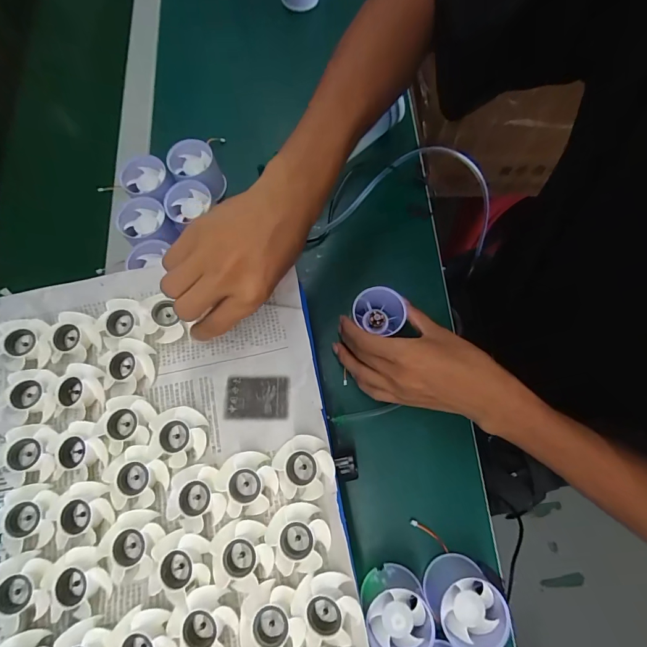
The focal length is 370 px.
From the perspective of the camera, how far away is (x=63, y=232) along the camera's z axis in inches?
56.61

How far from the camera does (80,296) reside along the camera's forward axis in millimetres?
317

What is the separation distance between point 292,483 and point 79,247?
1669mm

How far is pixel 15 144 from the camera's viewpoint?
1165 mm

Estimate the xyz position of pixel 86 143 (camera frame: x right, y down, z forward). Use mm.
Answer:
(-852, -646, 1313)

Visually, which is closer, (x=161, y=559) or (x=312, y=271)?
(x=161, y=559)

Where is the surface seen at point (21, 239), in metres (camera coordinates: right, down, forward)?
(-1.089, -0.302, 1.321)

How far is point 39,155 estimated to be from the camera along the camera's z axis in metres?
1.239

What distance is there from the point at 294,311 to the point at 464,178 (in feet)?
1.849

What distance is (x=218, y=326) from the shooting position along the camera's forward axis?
0.884 ft

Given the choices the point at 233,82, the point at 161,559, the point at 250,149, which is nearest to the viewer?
the point at 161,559

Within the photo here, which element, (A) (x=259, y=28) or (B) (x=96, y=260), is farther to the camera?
(B) (x=96, y=260)

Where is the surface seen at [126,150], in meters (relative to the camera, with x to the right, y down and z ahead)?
(-0.714, -0.629, 1.329)

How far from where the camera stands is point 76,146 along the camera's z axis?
1301mm

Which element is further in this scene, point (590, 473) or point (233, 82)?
point (233, 82)

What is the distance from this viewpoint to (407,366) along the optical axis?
0.321 m

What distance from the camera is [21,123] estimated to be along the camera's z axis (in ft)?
3.698

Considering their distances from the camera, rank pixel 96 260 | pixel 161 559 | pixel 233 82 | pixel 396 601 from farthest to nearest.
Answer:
pixel 96 260 > pixel 233 82 > pixel 396 601 > pixel 161 559

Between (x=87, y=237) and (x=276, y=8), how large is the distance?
1225 mm

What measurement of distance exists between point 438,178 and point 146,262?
1.810ft

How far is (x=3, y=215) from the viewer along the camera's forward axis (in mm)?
1258

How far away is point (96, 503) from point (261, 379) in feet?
0.478

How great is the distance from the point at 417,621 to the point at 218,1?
39.47 inches
